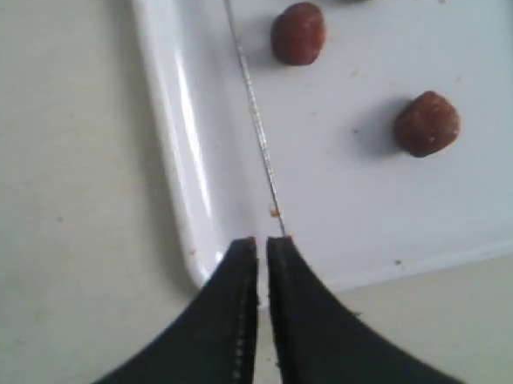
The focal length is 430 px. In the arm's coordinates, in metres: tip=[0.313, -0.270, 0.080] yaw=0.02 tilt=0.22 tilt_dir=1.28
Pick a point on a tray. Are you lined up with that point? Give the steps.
Tray: at (375, 213)
Spot straight below the gripper: (244, 191)
Gap right in the picture ≈ 0.066 m
Gap up in the picture ≈ -0.012 m
Picture right, in the arm's axes = (cos(yaw), sin(yaw)) = (cos(0.02), sin(0.02)) = (1.000, 0.020)
Picture up, in the arm's axes = (-sin(yaw), cos(yaw)) = (-0.020, 1.000)
Move = gap right * picture right + gap up * picture up = 0.066 * (1.000, 0.020) + (-0.012) * (-0.020, 1.000) = (0.066, -0.011) m
New position = tip + move = (0.313, -0.270) + (0.066, -0.011) = (0.379, -0.281) m
Distance to move = sqrt(0.066^2 + (-0.011)^2) = 0.067 m
Lined up (within 0.02 m)? 0.067 >= 0.02, so no
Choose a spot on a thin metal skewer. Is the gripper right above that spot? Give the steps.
Thin metal skewer: at (255, 113)
Spot straight below the gripper: (244, 191)
Gap right in the picture ≈ 0.006 m
Gap up in the picture ≈ 0.038 m
Picture right, in the arm's axes = (cos(yaw), sin(yaw)) = (cos(0.02), sin(0.02)) = (1.000, 0.020)
Picture up, in the arm's axes = (-sin(yaw), cos(yaw)) = (-0.020, 1.000)
Move = gap right * picture right + gap up * picture up = 0.006 * (1.000, 0.020) + 0.038 * (-0.020, 1.000) = (0.005, 0.038) m
New position = tip + move = (0.313, -0.270) + (0.005, 0.038) = (0.318, -0.232) m
Distance to move = sqrt(0.005^2 + 0.038^2) = 0.038 m
Lined up (within 0.02 m)? 0.038 >= 0.02, so no
